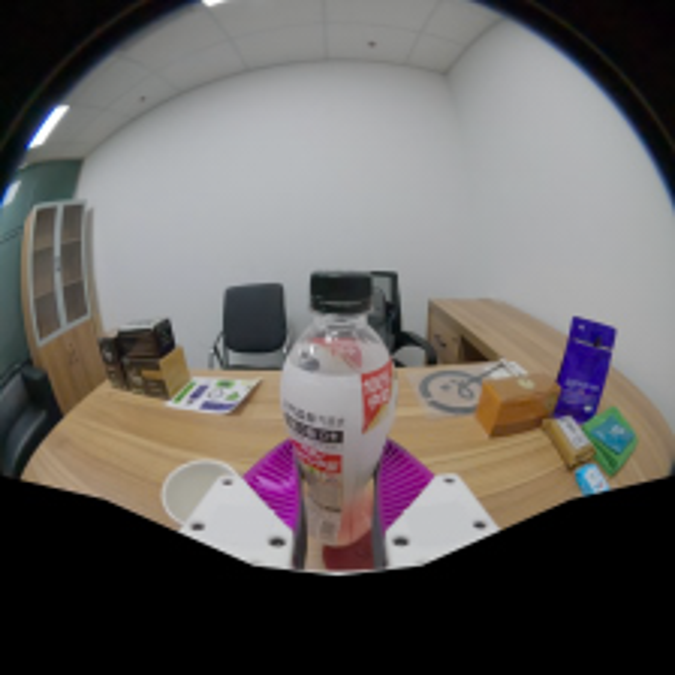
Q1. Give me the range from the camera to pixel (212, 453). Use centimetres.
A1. 35

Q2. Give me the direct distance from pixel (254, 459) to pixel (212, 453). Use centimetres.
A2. 7

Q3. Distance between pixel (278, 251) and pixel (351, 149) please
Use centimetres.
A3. 83

